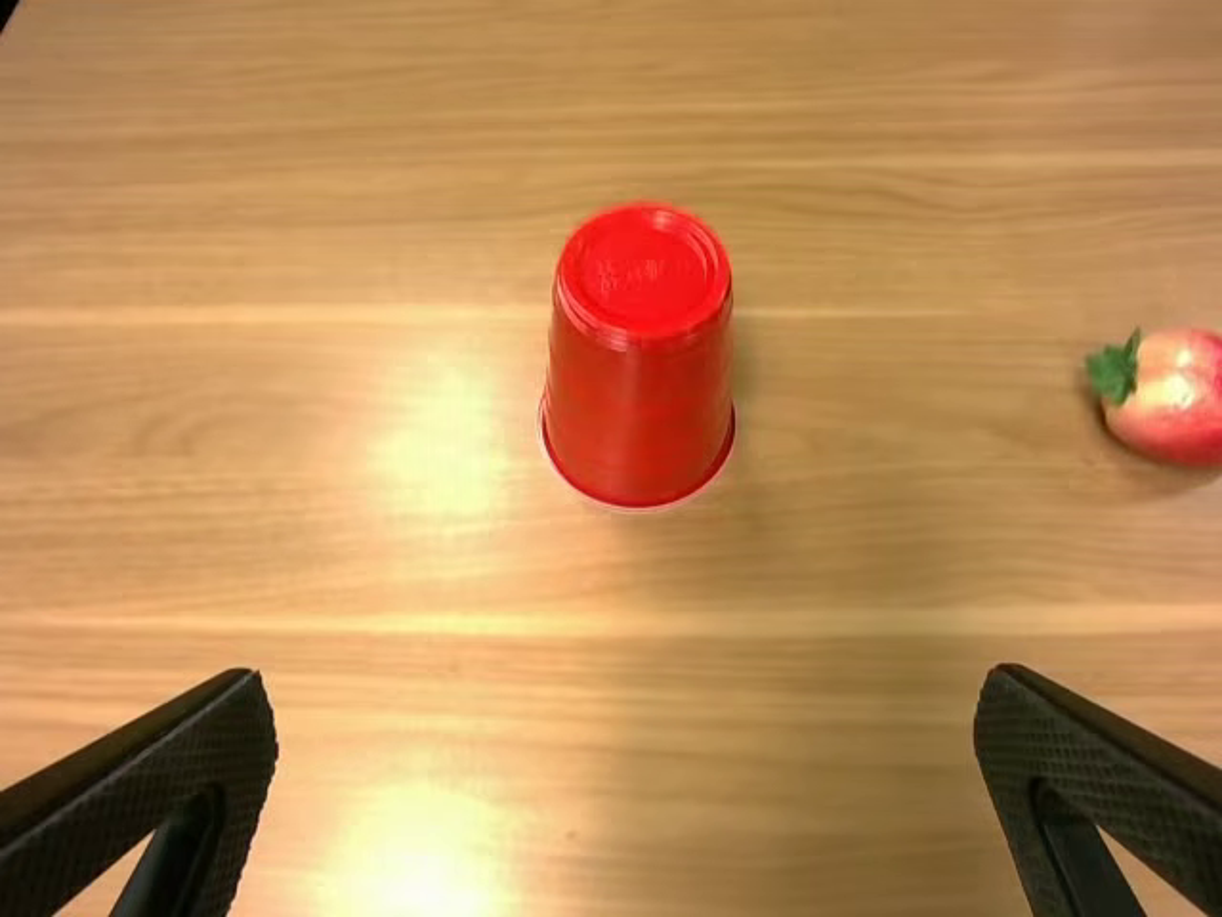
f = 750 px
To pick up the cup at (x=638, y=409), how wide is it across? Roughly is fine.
7 cm
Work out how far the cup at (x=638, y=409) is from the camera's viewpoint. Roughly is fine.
28 cm
